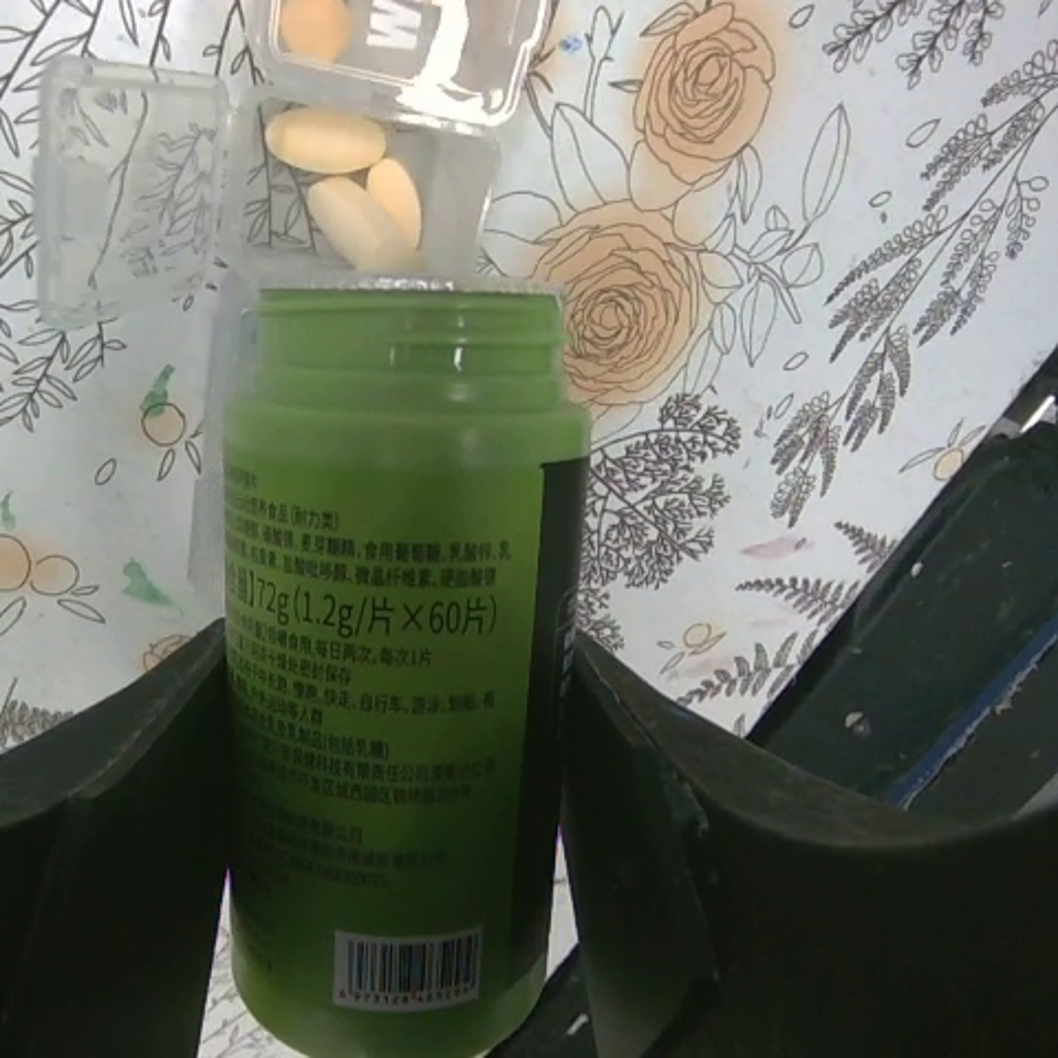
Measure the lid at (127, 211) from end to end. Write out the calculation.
Physical size ≈ 3.8 cm
Edge pixels: (121, 311), (136, 67)
Apparent size = sqrt((136 - 121)^2 + (311 - 67)^2) = 244 px
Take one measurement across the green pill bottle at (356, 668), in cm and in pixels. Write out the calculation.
Physical size ≈ 4.4 cm
Edge pixels: (230, 668), (569, 668)
Apparent size = 569 - 230 = 339 px
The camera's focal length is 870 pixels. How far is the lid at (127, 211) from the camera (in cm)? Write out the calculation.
Depth = focal length * physical size / apparent size = 870 * 3.8 / 244 = 13.5 cm
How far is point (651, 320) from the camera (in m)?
0.17
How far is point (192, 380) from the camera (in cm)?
15.8
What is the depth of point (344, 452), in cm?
9.6
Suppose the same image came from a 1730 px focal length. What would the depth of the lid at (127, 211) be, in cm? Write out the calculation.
Depth = focal length * physical size / apparent size = 1730 * 3.8 / 244 = 26.9 cm
